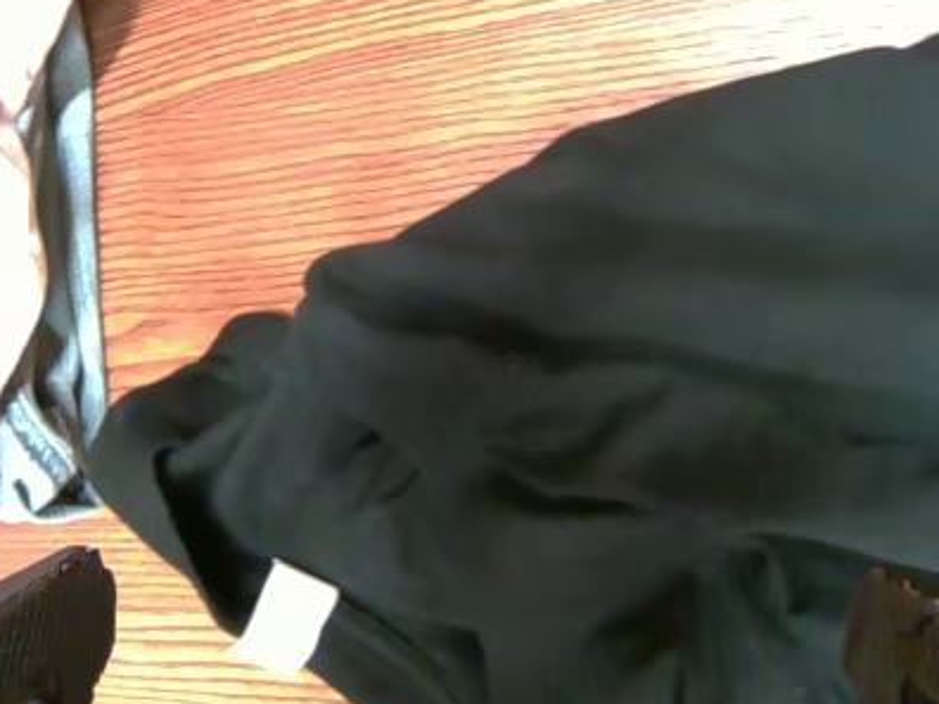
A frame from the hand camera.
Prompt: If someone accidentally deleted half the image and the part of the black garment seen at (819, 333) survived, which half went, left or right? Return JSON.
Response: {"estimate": "left"}

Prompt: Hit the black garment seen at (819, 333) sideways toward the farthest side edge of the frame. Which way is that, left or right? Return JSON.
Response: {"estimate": "left"}

